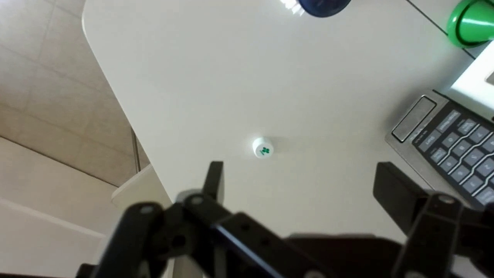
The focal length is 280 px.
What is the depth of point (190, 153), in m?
0.42
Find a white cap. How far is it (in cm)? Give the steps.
Location: (263, 148)
Endpoints: (259, 137), (266, 158)
Size in pixels = √((266 − 259)² + (158 − 137)²) = 22 px
True size ≈ 3.3 cm
Distance from the camera = focal length × true size / size in pixels = 280 × 3.3 / 22 = 42.0 cm
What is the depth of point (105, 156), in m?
1.24
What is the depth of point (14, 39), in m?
0.98
